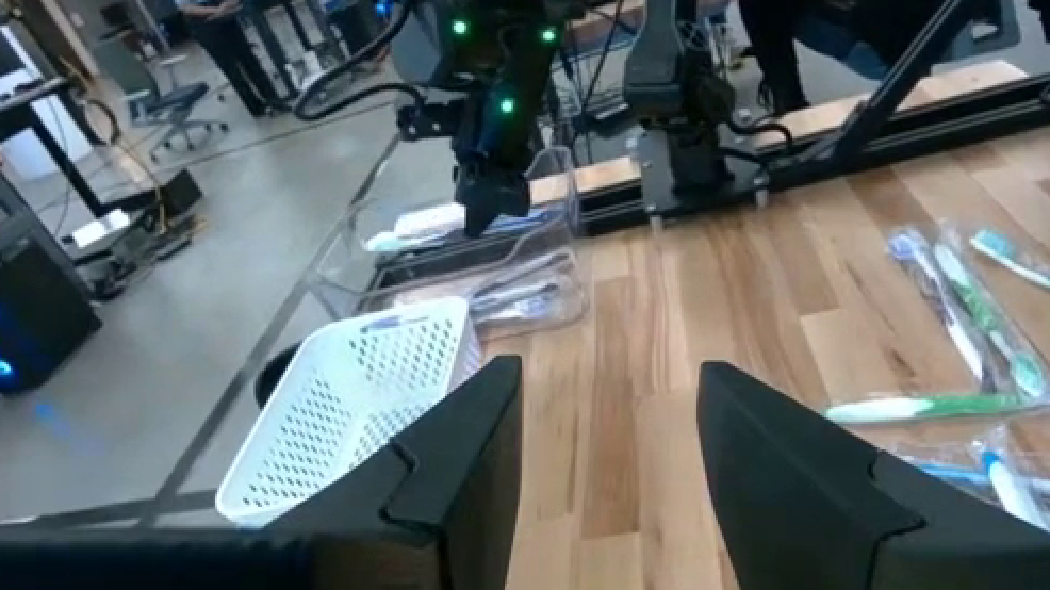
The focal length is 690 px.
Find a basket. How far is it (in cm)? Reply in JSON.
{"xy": [373, 369], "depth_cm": 58.8}
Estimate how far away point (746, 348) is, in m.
0.522
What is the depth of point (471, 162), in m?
0.519
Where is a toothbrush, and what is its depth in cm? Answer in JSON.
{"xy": [1027, 371], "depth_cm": 41.4}
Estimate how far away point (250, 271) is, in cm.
329.6
